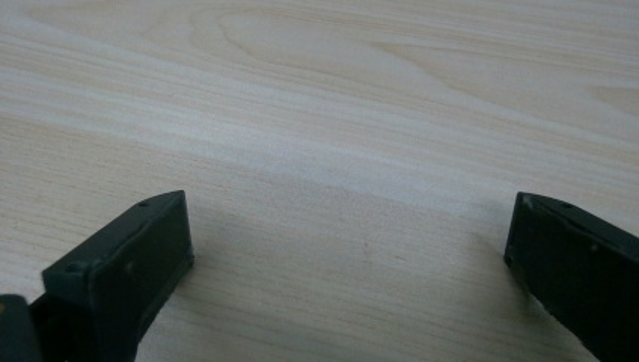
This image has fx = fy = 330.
3D distance between the point at 461,103 and the point at 427,35:
1.5 inches
deeper of the point at 427,35 and the point at 155,208:
The point at 427,35
distance from camera to the point at 492,33:
5.5 inches
camera depth of the point at 461,103:
4.9 inches
viewer distance to the point at 483,35:
5.5 inches
